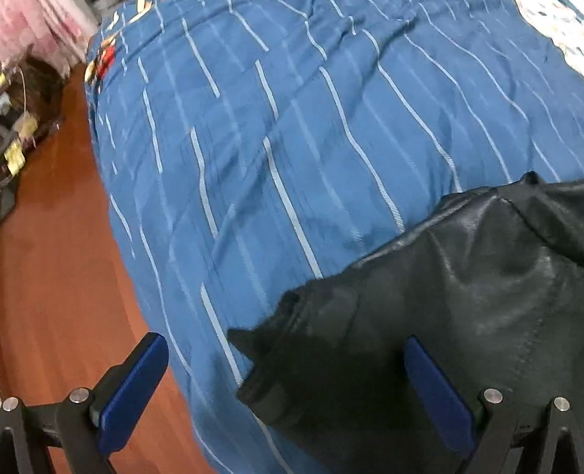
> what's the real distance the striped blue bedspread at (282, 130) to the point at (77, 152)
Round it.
The distance is about 138 centimetres.
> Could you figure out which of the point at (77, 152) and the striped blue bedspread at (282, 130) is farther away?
the point at (77, 152)
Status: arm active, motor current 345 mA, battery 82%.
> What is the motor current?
The motor current is 345 mA.
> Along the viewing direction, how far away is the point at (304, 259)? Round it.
19 centimetres or so.
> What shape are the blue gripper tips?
They are smooth, elongated shapes with rounded ends.
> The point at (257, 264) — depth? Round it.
About 19 centimetres.
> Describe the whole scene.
A crumpled dark item, which looks like fabric or soft leather, lies on a blue cloth with pale stripes. A reddish-brown surface shows on the left, with some colorful items in the upper left corner. Two blue gripper tips reach in from the bottom edge.
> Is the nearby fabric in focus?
Yes, the folds and stripes of the fabric look fairly clear.
